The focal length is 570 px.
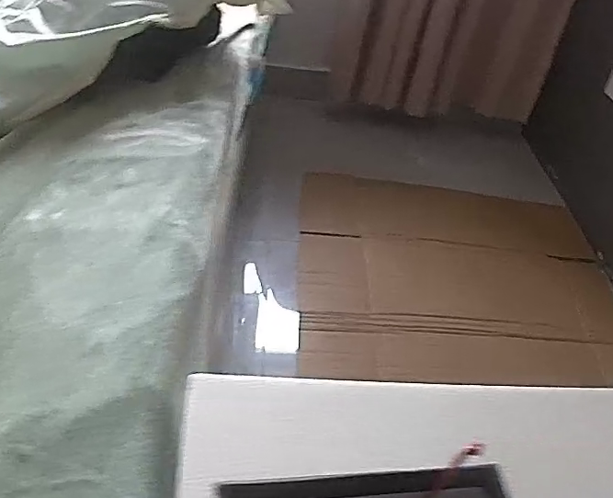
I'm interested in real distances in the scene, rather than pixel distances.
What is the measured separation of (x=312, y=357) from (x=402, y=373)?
5.89 inches

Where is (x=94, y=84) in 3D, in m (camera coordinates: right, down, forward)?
(-0.247, -0.191, 0.590)

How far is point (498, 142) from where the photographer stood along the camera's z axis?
1.674 meters

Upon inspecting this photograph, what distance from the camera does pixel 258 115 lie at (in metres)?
1.621

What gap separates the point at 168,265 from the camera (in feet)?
1.265

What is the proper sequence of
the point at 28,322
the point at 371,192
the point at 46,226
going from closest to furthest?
the point at 28,322
the point at 46,226
the point at 371,192

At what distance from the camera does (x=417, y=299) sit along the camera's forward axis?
104.8cm

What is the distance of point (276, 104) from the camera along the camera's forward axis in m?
1.693

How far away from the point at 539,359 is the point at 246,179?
0.777 metres

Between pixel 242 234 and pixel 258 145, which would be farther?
pixel 258 145

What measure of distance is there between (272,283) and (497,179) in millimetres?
752

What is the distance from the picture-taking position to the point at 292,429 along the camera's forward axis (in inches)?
10.56

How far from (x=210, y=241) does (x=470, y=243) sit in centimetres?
84.9

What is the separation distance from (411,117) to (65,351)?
156.2cm

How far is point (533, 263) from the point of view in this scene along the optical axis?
1.176 meters

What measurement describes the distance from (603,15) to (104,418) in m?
1.513

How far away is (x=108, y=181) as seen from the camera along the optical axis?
44.8cm

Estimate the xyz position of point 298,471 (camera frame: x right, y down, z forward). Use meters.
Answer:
(-0.007, 0.102, 0.250)

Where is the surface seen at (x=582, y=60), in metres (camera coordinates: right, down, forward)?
(0.712, -0.561, 1.381)

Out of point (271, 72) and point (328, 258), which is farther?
point (271, 72)

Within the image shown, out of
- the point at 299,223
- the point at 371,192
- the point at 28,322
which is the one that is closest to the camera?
the point at 28,322

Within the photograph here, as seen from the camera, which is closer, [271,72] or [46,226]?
[46,226]

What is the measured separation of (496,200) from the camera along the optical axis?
4.518 ft
